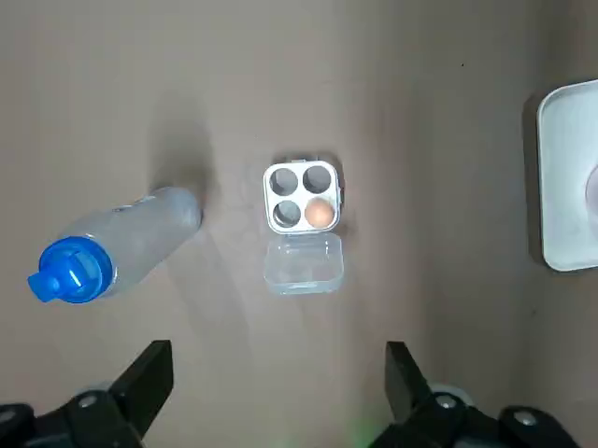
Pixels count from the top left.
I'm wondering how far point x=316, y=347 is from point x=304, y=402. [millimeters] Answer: 112 mm.
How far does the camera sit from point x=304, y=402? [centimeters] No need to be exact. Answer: 64 cm.
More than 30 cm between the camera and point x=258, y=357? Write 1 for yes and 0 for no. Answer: 1
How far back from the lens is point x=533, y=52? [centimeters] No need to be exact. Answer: 48 cm.
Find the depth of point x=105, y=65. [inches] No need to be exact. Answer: 20 in.
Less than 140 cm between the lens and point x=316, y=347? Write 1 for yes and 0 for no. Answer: 1
